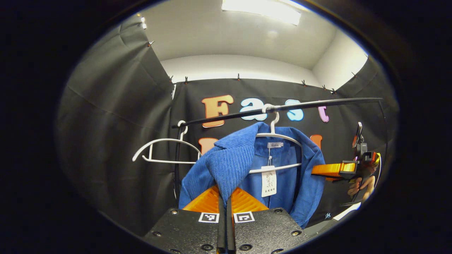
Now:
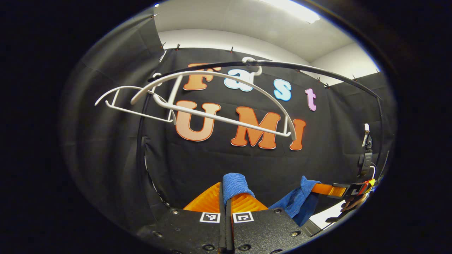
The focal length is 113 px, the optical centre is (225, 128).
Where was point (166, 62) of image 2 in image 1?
[179, 97]
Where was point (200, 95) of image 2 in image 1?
[219, 130]
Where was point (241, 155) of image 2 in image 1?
hidden
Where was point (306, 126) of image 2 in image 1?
[323, 139]
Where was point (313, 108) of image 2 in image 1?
[326, 119]
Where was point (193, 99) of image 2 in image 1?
[214, 135]
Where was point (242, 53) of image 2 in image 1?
[249, 79]
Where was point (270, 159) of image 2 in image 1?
hidden
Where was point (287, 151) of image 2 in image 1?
hidden
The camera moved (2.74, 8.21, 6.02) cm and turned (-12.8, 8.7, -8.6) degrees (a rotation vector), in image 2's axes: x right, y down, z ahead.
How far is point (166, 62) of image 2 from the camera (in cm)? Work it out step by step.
Match in image 1: (179, 97)
Lens distortion: too large to triangulate
Depth by eye ≈ 80.8 cm
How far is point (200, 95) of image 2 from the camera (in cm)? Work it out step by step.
Match in image 1: (219, 130)
Lens distortion: too large to triangulate
Depth by eye ≈ 79.6 cm
